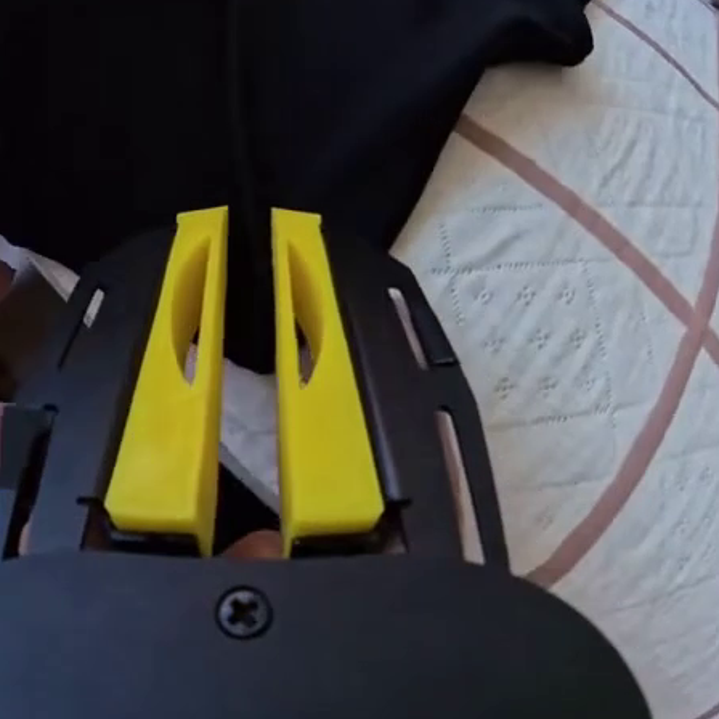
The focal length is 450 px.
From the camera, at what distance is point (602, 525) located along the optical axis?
182 millimetres

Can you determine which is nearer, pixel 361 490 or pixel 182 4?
pixel 361 490

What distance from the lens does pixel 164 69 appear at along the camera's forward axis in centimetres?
16.9

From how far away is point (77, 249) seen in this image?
183mm

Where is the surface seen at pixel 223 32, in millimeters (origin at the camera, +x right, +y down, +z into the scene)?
(-61, -160, 175)

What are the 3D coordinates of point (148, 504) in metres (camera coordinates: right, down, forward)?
(-0.030, 0.023, 0.061)

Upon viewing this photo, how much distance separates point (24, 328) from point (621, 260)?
0.870 m

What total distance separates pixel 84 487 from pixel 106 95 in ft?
0.647

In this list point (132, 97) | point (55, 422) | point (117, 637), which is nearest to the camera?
point (117, 637)

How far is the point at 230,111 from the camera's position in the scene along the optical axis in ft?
0.559

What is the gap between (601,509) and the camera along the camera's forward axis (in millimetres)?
183

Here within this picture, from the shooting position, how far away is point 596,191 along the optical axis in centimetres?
20.3

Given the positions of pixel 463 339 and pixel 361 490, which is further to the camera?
pixel 463 339

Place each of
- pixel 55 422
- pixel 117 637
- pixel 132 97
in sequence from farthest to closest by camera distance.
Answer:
pixel 132 97 → pixel 55 422 → pixel 117 637

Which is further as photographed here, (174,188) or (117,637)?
(174,188)

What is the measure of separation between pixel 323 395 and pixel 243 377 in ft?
0.352

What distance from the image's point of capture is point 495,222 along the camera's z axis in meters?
0.190

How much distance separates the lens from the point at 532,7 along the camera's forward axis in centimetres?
19.5

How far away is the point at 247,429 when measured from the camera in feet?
0.580

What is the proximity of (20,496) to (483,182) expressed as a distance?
0.665ft

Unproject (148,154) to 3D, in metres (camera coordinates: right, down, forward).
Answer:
(-0.092, -0.090, 0.168)

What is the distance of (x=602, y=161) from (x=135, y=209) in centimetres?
23.5

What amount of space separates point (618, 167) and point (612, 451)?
141 millimetres
